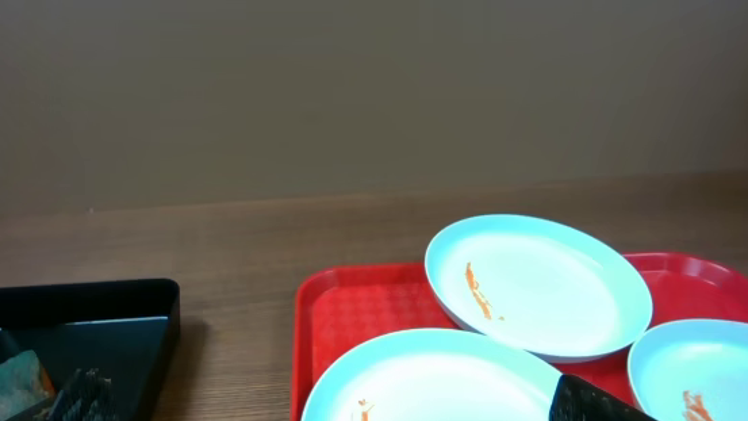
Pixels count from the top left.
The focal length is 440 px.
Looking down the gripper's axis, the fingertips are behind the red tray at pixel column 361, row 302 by 10 inches.
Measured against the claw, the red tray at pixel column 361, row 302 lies right.
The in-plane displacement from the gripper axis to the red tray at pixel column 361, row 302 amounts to 1 inch right and 6 inches down.
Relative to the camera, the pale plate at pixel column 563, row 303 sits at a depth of 15 inches.
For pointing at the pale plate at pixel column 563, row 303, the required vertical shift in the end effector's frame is down.
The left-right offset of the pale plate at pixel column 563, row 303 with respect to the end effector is 8 inches right.
